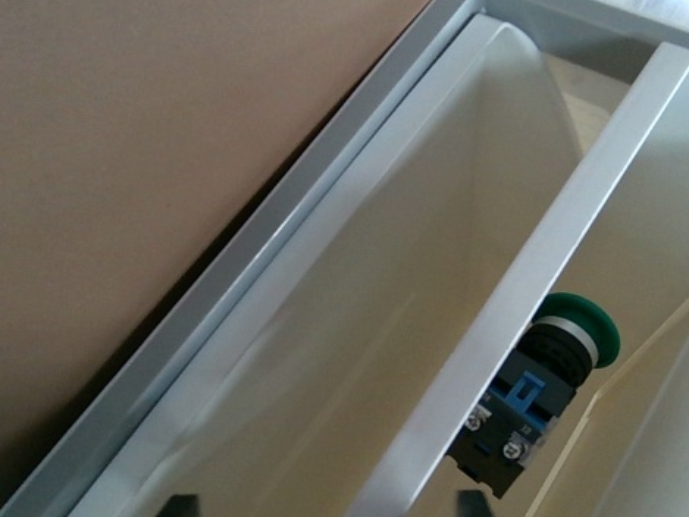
Q1. Range to the surface at (x=127, y=256)?
a: 7cm b: 15cm c: 32cm
A1. b

Q2. Range to the surface at (x=661, y=428)?
a: 9cm b: 19cm
A2. b

Q3. Range to the surface at (x=174, y=307)?
a: 34cm b: 12cm c: 17cm d: 24cm
A3. c

Q4. Range to the surface at (x=121, y=278)?
a: 34cm b: 15cm c: 7cm d: 74cm
A4. b

